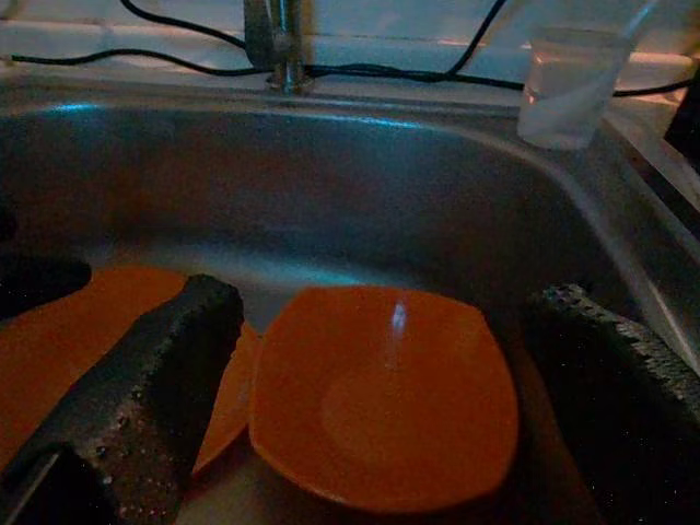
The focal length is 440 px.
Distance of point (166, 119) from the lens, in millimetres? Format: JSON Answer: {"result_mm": 381}
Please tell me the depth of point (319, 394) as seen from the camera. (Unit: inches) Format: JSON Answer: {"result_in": 12.5}
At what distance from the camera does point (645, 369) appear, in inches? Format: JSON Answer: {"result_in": 2.6}
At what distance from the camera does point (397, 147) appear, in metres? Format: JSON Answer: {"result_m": 0.363}
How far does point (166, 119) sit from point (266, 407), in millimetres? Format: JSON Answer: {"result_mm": 258}
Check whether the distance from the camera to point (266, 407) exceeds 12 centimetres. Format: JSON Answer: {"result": true}
